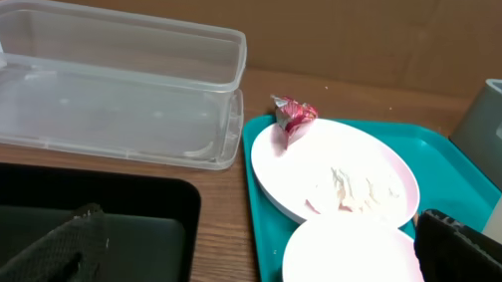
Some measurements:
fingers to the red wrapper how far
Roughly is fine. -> 319 mm
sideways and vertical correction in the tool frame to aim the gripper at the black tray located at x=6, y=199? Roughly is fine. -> 213 mm to the left / 114 mm down
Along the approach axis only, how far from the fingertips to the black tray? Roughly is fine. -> 134 mm
